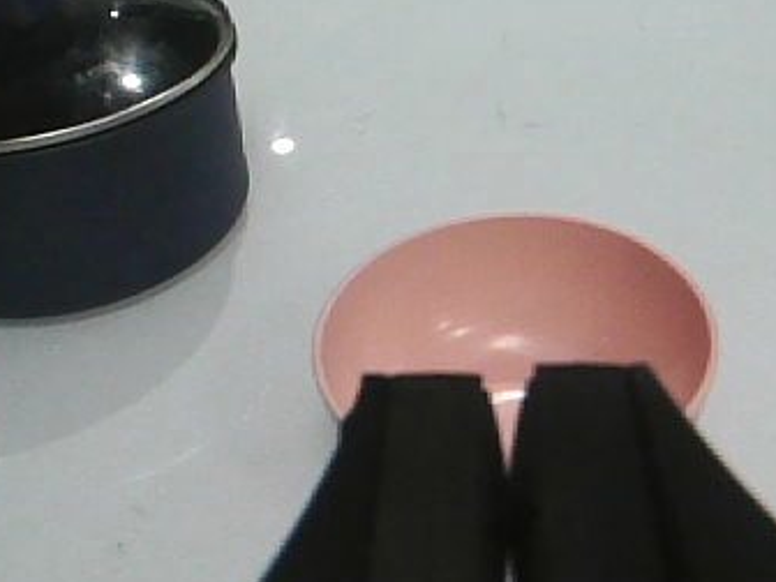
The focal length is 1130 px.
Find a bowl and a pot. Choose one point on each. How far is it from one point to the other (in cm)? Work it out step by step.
Bowl: at (500, 296), depth ~ 44.0 cm
Pot: at (38, 125), depth ~ 44.4 cm
Difference across the image ~ 19.1 cm
Depth difference = 44.4 - 44.0 = 0.4 cm
Distance = sqrt(difference across the image**2 + depth difference**2) = sqrt(19.1**2 + 0.4**2) = 19.1 cm
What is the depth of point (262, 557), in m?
0.376
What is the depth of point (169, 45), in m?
0.506
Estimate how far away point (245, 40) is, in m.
0.712
